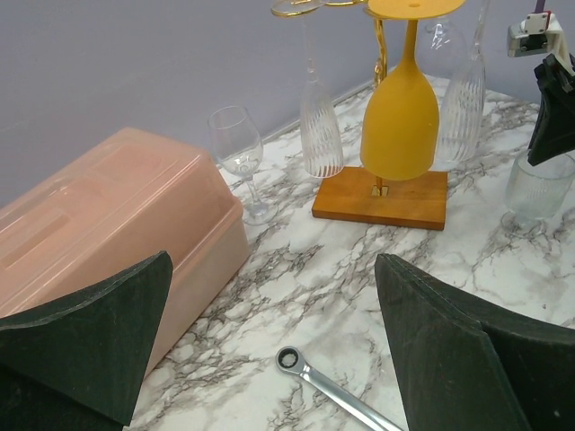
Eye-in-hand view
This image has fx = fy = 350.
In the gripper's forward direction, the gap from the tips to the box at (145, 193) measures 0.199m.
